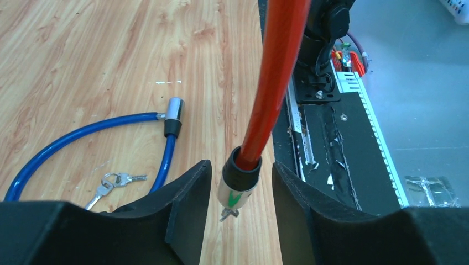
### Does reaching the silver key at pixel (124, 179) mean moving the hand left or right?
Left

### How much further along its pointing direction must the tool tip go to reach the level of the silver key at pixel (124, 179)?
Roughly 6.9 cm

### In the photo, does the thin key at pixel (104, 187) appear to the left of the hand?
Yep

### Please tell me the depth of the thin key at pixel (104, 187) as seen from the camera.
Roughly 30.0 cm

